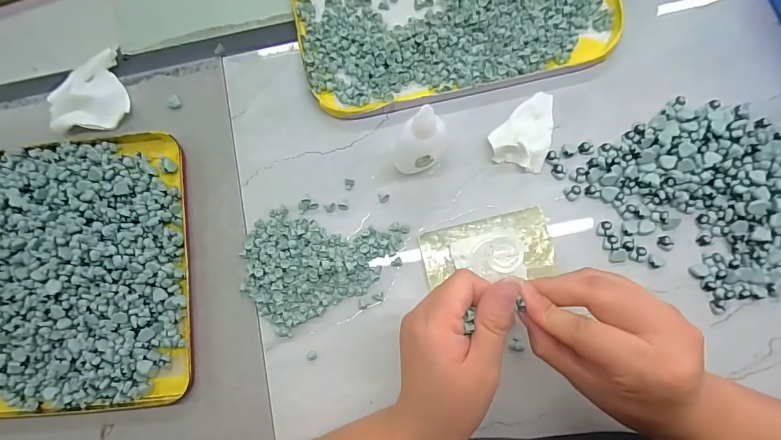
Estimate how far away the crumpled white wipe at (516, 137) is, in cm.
33.5
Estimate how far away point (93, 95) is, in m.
0.360
